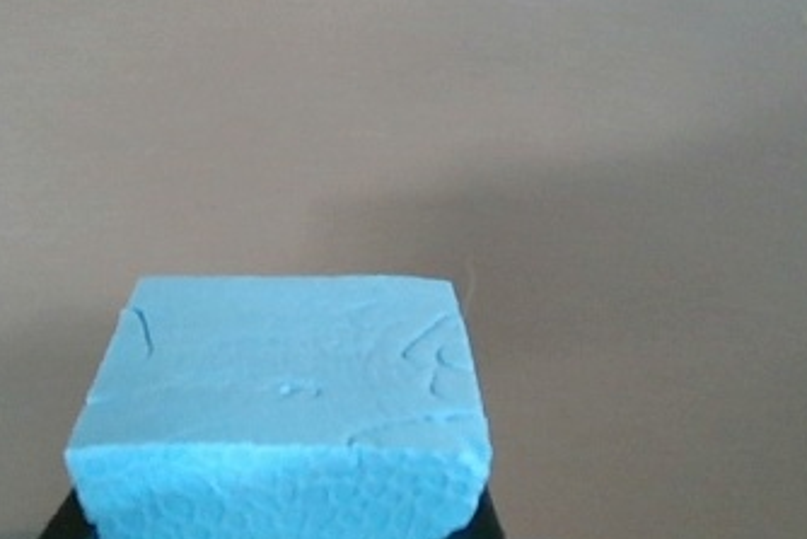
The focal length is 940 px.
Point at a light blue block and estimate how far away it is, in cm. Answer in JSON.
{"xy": [276, 458], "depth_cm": 12.8}
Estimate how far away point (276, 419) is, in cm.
13.4
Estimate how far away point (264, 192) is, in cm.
28.2
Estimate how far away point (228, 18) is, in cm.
27.8
